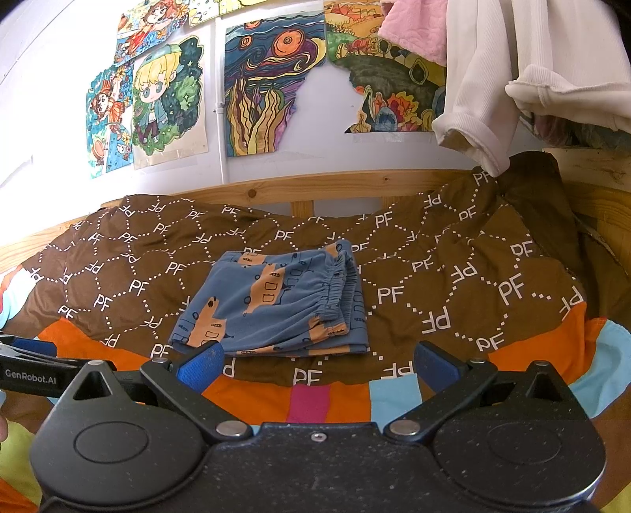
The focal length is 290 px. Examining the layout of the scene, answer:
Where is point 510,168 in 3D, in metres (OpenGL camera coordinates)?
(0.319, 0.173, -0.395)

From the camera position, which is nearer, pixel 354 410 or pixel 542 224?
pixel 354 410

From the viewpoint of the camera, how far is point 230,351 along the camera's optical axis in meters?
0.307

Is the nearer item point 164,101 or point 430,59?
point 430,59

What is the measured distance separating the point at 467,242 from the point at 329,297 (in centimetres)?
19.7

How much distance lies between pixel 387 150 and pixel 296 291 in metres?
0.429

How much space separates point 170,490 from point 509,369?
0.266 meters

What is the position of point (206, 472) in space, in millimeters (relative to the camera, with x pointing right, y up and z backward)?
(-20, -36, -41)

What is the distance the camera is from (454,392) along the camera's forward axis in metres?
0.070

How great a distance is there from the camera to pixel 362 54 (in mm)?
526

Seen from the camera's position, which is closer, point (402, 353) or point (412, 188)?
point (402, 353)

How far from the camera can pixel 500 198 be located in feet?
1.281

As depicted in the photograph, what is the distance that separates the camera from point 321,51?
1.774 ft

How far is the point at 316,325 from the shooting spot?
311 millimetres

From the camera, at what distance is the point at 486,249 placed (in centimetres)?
31.5

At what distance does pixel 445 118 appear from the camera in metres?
0.312

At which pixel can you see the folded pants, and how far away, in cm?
(276,304), 35.0 cm

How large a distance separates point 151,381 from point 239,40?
79.1 cm
